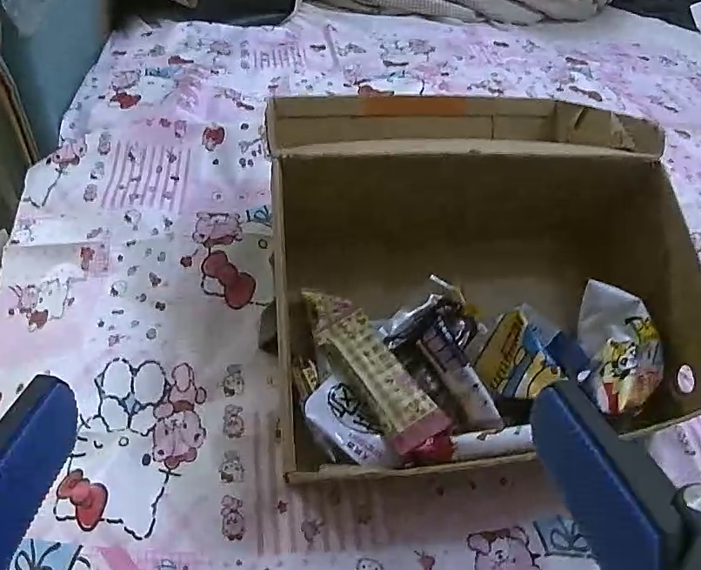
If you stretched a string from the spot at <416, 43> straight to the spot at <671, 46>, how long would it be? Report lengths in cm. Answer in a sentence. From the spot at <416, 43> to the spot at <671, 46> it is 63.5 cm.
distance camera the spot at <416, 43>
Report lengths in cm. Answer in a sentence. The distance between the lens and the spot at <416, 43> is 82.4 cm.
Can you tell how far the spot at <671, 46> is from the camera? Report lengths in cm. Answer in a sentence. The spot at <671, 46> appears at a camera distance of 94.8 cm.
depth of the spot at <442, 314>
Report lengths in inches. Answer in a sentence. The spot at <442, 314> sits 14.2 in from the camera.
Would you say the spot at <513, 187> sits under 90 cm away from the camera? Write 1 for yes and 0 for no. 1
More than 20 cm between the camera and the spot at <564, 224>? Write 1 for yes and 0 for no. 1
